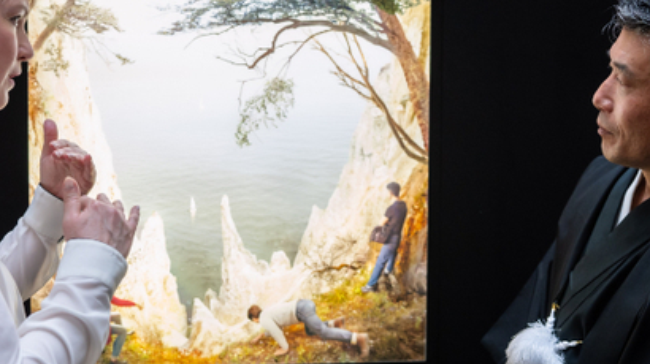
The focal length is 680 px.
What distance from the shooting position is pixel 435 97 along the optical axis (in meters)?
2.06

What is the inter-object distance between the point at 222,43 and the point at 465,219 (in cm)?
93

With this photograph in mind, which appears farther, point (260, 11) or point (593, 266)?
point (260, 11)

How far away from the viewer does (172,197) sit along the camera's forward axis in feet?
6.43

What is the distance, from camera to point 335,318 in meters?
2.06

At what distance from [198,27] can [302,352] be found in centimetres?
101

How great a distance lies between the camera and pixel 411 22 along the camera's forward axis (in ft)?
6.60

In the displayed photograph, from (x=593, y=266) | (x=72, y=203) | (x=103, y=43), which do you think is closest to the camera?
(x=72, y=203)

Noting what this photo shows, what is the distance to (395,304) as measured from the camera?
6.88 feet

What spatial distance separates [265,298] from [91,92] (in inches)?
30.7

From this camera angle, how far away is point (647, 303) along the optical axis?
127 centimetres

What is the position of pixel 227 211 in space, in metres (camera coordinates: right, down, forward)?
(-0.29, 0.09, 1.99)

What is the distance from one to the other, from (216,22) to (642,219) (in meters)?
1.19

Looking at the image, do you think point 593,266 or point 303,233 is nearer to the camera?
point 593,266

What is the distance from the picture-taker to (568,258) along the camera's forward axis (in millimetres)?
1559

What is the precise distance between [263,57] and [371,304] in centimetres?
81

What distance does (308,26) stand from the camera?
1958mm

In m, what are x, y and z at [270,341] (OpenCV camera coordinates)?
(-0.16, 0.48, 2.04)

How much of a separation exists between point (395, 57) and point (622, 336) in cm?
103

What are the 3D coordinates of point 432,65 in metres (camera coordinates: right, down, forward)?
(0.32, -0.35, 2.04)

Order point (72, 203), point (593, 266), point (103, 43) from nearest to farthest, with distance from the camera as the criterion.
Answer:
point (72, 203), point (593, 266), point (103, 43)

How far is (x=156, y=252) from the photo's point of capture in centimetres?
196
